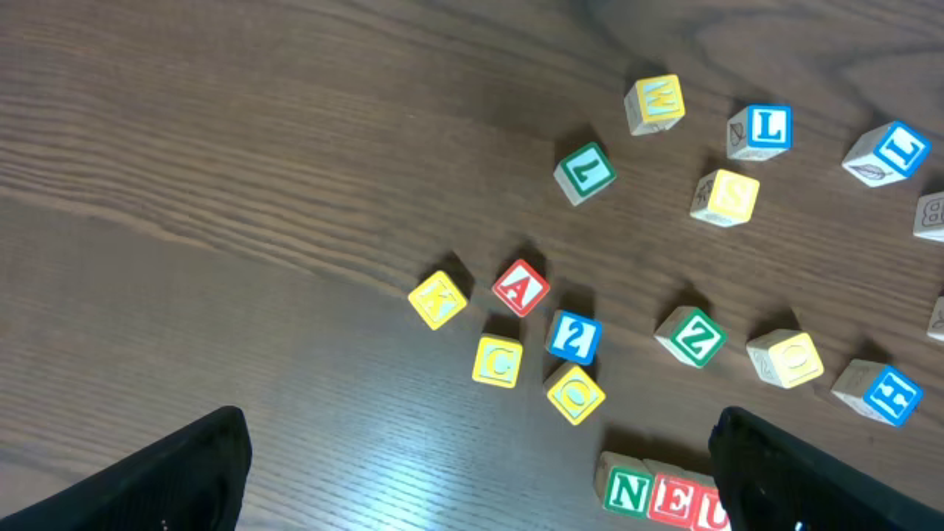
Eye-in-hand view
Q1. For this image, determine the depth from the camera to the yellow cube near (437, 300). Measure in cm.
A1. 32.7 cm

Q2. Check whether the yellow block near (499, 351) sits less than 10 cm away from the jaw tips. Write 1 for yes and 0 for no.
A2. 0

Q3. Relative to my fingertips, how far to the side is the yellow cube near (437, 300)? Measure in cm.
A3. 2.6 cm left

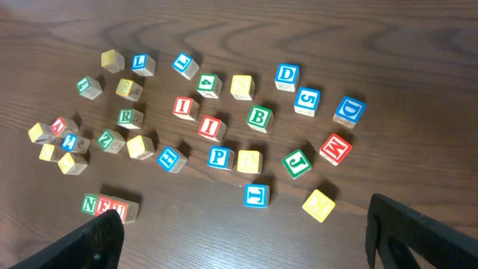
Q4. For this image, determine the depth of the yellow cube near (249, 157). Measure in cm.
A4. 34.6 cm

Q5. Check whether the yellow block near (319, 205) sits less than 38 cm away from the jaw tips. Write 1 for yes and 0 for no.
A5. 1

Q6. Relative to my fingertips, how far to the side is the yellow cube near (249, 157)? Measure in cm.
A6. 1.7 cm right

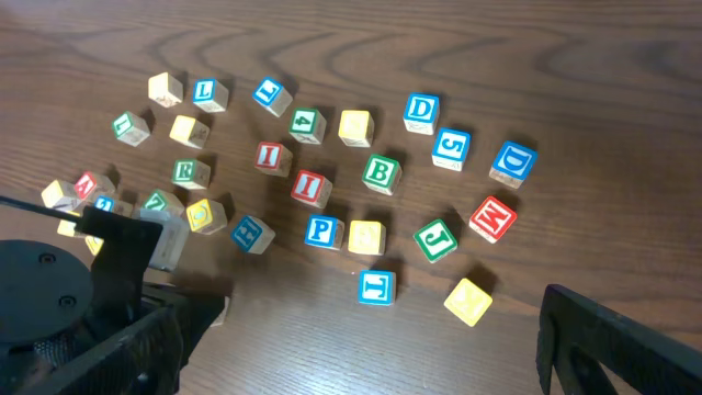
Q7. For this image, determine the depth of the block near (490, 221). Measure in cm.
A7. 31.5 cm

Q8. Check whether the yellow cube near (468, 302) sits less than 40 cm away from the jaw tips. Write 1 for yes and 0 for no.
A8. 1

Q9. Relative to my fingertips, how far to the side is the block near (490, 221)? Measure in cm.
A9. 12.6 cm right

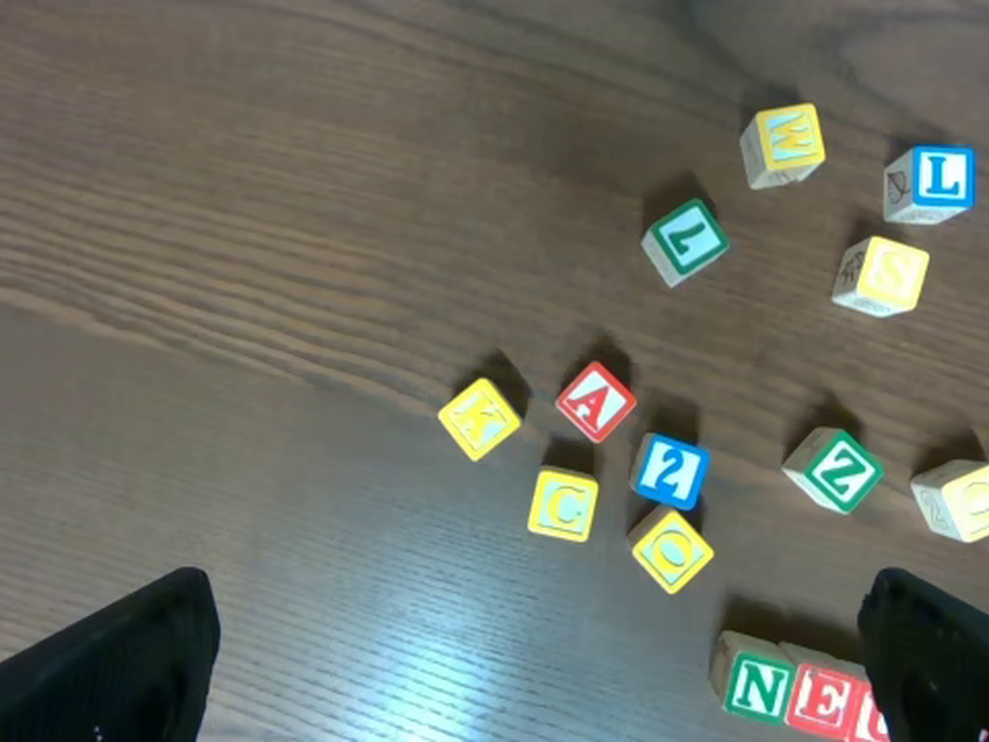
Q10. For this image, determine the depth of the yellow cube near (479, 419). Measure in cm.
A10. 32.7 cm

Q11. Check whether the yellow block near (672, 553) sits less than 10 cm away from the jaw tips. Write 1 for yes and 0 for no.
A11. 0

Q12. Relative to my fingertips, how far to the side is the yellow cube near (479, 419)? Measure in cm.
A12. 2.6 cm left

